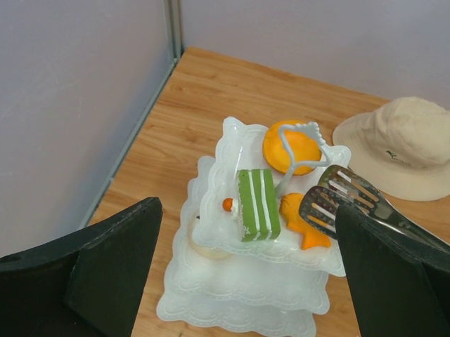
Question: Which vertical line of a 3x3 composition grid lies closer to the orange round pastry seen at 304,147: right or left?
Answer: right

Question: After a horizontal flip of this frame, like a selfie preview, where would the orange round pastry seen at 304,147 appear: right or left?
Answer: left

